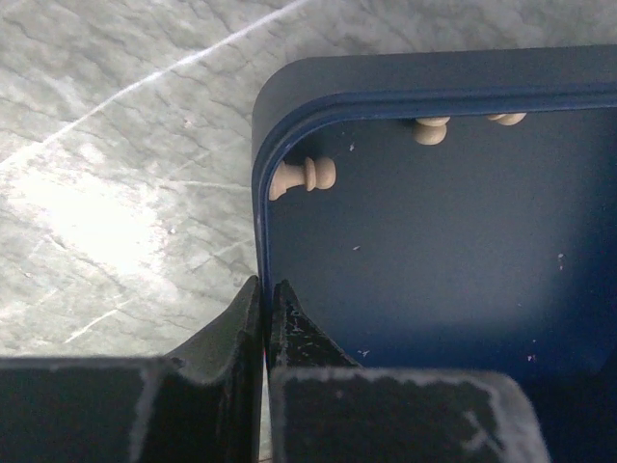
Q: Now find how far pixel 294,364 is from pixel 162,230. [centimeters] No need to be exact. Number only.
A: 12
Q: Now find how far pixel 528,344 is from pixel 461,20. [centimeters] No need to be exact. Number only.
A: 17
Q: Now find how far pixel 350,112 is from pixel 52,259. [centimeters] No need to be exact. Number only.
A: 15
Q: I'd like the distance from the camera to pixel 461,20. [centimeters] No need to be exact. Number only.
A: 16
Q: hey which is further back, pixel 52,259 or pixel 418,94
A: pixel 52,259
